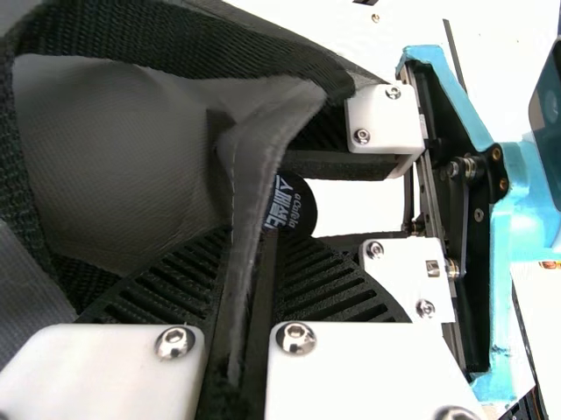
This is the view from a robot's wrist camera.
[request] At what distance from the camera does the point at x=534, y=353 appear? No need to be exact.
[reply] 54cm
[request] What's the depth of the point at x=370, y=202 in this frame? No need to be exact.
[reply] 40cm
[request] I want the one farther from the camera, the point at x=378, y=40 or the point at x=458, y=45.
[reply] the point at x=458, y=45
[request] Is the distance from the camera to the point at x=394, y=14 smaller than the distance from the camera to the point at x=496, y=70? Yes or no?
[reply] yes
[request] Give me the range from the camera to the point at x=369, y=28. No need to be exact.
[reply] 45cm
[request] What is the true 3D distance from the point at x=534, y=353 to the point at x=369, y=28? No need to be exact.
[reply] 56cm
